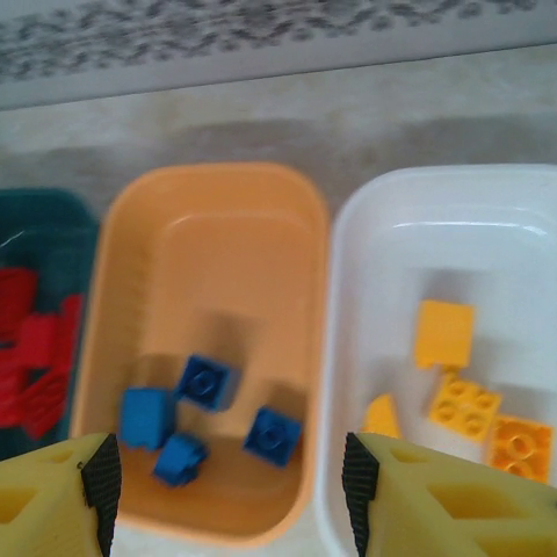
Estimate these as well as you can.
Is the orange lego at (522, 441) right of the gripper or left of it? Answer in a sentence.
In this image, the orange lego at (522, 441) sits on the gripper's right.

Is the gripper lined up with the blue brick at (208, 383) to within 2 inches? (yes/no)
No.

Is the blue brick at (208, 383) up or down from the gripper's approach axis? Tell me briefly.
The gripper should go down.

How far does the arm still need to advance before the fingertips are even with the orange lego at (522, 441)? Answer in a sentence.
Measured along the approach axis, the fingertips are short of the orange lego at (522, 441) by 5.3 inches.

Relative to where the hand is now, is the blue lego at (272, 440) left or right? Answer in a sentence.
The side of the gripper that the blue lego at (272, 440) is on is the right.

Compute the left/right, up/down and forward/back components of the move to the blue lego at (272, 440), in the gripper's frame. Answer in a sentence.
It's 1.1 inches right, 6.3 inches down and 6.6 inches forward in the gripper's frame.

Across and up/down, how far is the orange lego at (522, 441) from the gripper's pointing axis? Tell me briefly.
Go 6.9 inches right and 5.2 inches down.

